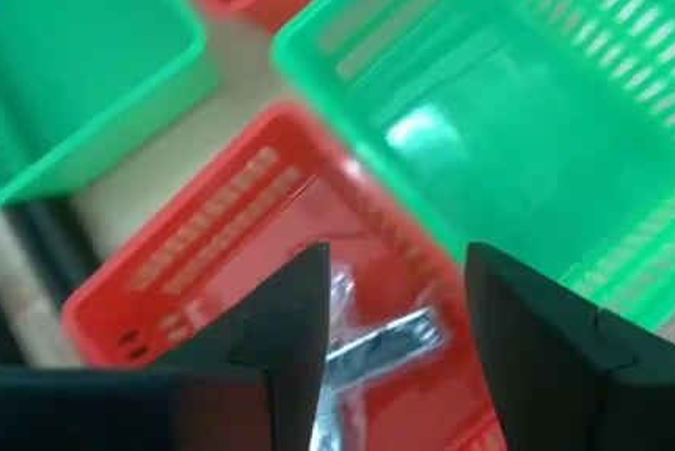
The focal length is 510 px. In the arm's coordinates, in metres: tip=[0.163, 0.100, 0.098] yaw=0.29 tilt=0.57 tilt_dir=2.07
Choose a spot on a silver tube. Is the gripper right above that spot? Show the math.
Silver tube: pixel (380, 346)
Where the gripper would land: (419, 269)
Error right in the image: about -0.016 m
Error up in the image: about -0.031 m
Image right, in the arm's axes = (cos(yaw), sin(yaw)) = (cos(0.29), sin(0.29)) = (0.958, 0.286)
Image up, in the arm's axes = (-sin(yaw), cos(yaw)) = (-0.286, 0.958)
Move = error right * image right + error up * image up = -0.016 * (0.958, 0.286) + (-0.031) * (-0.286, 0.958) = (-0.006, -0.034) m
New position = tip + move = (0.163, 0.100) + (-0.006, -0.034) = (0.157, 0.066) m
Length of the move = sqrt((-0.006)^2 + (-0.034)^2) = 0.035 m
Lined up (within 0.02 m)? 0.035 >= 0.02, so no
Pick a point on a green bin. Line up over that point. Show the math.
Green bin: pixel (569, 121)
Where the gripper would land: (419, 269)
Error right in the image: about 0.065 m
Error up in the image: about 0.062 m
Image right, in the arm's axes = (cos(yaw), sin(yaw)) = (cos(0.29), sin(0.29)) = (0.958, 0.286)
Image up, in the arm's axes = (-sin(yaw), cos(yaw)) = (-0.286, 0.958)
Move = error right * image right + error up * image up = 0.065 * (0.958, 0.286) + 0.062 * (-0.286, 0.958) = (0.045, 0.078) m
New position = tip + move = (0.163, 0.100) + (0.045, 0.078) = (0.208, 0.178) m
Length of the move = sqrt(0.045^2 + 0.078^2) = 0.090 m
Lined up to begin with (within 0.02 m)? 0.090 >= 0.02, so no
